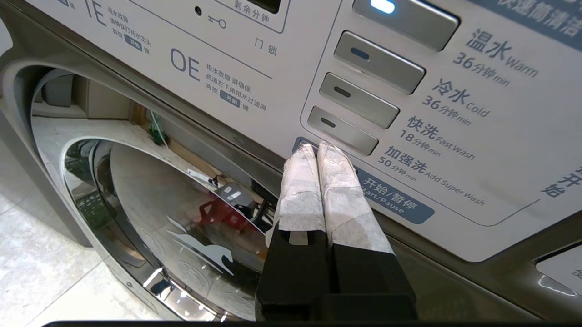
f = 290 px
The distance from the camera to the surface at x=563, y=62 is 7.8 cm.
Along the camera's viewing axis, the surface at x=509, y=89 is 8.8 cm out.
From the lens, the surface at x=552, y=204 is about 10.6 cm away.
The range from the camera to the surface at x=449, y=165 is 11.4 cm.
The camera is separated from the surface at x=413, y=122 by 10.9 cm.
